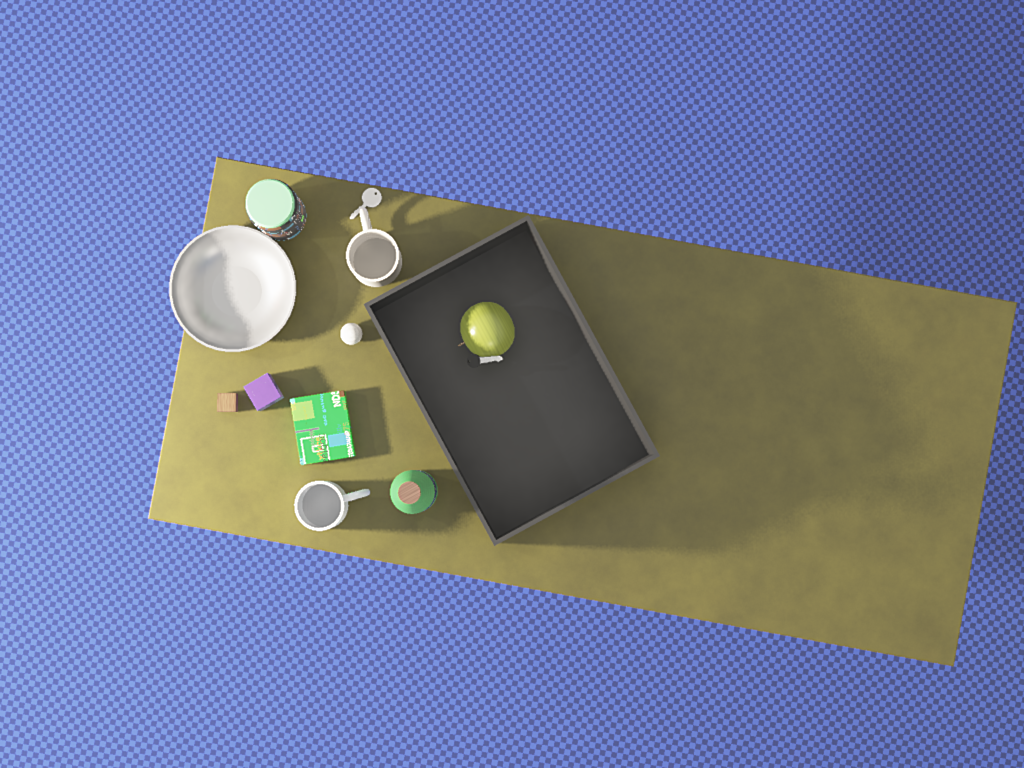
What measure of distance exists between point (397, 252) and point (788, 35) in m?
1.21

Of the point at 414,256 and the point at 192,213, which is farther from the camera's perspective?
the point at 192,213

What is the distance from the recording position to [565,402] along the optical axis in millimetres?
3039

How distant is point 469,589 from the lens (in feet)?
12.56

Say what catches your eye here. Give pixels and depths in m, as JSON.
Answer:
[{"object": "key", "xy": [368, 200], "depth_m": 3.050}, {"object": "mug", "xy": [324, 504], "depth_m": 3.033}]

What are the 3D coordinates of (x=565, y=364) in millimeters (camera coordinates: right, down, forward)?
(77, -28, 3041)

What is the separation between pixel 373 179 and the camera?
385.7 cm

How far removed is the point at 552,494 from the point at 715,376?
0.29 m

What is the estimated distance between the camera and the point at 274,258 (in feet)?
9.94

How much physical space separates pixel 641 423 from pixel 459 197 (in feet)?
3.45

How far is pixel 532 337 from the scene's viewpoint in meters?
3.04

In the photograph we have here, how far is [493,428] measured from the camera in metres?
3.04

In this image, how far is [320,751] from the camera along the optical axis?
381.6 centimetres

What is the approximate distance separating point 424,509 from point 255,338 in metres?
0.36

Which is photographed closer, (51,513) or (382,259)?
(382,259)

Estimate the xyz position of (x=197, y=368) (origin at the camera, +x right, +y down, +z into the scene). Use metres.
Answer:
(-0.453, -0.022, 3.044)

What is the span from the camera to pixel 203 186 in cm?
385.6
